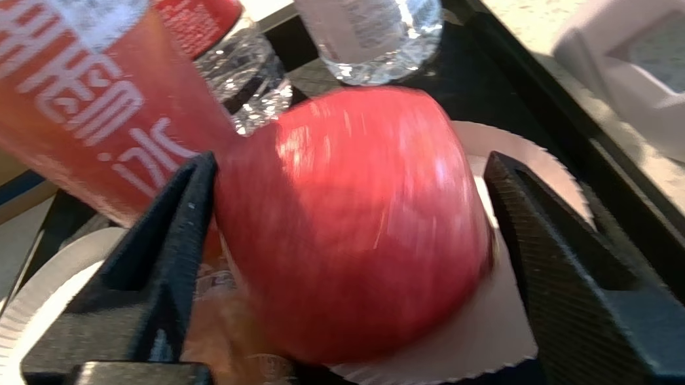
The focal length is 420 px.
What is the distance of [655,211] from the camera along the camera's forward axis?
5.88 inches

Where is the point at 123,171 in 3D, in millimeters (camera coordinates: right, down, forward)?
(-79, -7, 147)

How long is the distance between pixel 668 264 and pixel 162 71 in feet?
0.610

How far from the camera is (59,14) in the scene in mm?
113

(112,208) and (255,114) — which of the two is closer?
(112,208)

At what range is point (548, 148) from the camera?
198 mm

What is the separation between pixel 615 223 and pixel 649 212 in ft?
0.064

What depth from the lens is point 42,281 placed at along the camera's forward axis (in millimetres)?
252

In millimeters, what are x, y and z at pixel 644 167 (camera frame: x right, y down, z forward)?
(121, -10, 175)

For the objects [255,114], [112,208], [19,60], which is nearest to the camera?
[19,60]

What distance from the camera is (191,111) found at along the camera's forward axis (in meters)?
0.155

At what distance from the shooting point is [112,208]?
160 millimetres

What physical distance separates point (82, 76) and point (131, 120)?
0.020 metres

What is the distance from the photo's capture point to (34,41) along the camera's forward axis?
112mm

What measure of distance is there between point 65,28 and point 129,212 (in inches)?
2.79

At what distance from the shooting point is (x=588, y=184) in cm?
18.1

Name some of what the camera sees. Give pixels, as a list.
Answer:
- apple (350, 222)
